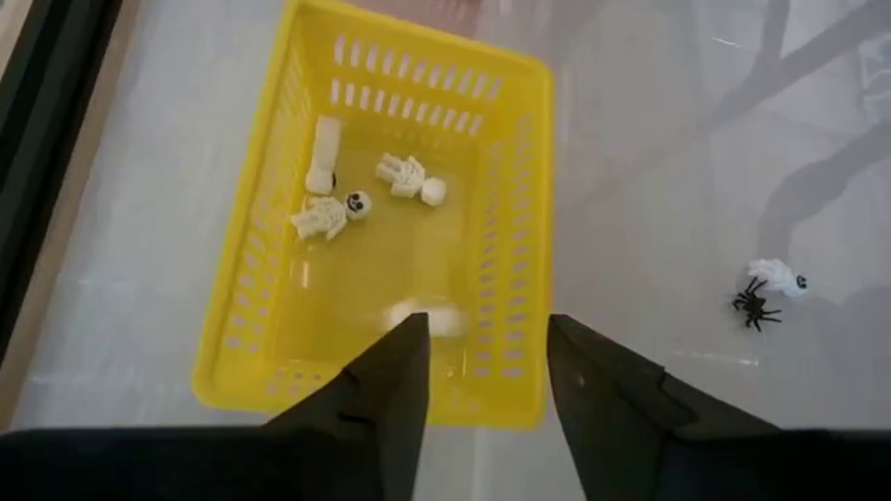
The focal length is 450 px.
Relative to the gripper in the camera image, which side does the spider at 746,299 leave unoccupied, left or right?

left

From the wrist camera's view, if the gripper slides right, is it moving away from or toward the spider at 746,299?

toward

